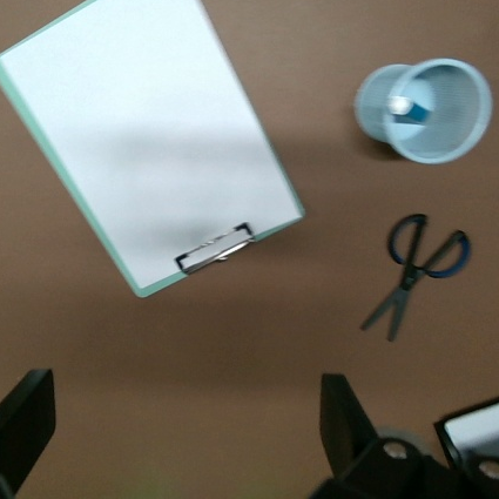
left or right from the gripper to the blue marker at 405,108: right
camera range to the blue marker at 405,108: 407 mm
required vertical gripper shift to the blue marker at 405,108, wrist frame: up: 130 mm
